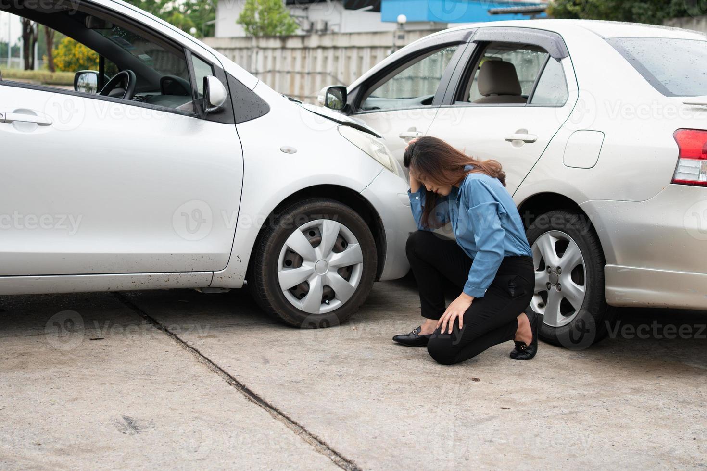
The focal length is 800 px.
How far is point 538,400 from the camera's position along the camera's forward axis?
3.26m

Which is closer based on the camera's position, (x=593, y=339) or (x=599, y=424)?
(x=599, y=424)

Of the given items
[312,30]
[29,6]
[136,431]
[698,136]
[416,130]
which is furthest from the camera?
[312,30]

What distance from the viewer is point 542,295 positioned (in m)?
4.04

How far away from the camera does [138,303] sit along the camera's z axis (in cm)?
457

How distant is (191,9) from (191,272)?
49.9 m

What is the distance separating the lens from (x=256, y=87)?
409cm

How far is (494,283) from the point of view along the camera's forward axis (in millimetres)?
3727

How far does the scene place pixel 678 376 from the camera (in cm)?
367

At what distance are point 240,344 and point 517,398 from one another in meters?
1.37

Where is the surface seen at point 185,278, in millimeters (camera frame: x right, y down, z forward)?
(-819, 212, 3881)

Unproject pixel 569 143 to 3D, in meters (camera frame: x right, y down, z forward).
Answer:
(1.04, -0.45, 3.85)

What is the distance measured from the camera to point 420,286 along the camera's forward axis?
4062mm

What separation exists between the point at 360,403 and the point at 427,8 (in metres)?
29.1

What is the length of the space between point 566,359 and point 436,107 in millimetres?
1805

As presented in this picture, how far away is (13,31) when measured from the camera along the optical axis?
5.04 metres

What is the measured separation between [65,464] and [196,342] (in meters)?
1.37

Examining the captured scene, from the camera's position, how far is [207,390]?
3.20m

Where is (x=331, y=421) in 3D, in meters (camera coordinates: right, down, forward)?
(-0.08, 0.69, 2.93)

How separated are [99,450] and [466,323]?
5.65ft

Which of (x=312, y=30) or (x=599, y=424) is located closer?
(x=599, y=424)

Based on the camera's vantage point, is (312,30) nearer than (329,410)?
No

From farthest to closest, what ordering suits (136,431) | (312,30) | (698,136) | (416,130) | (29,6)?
(312,30)
(416,130)
(29,6)
(698,136)
(136,431)
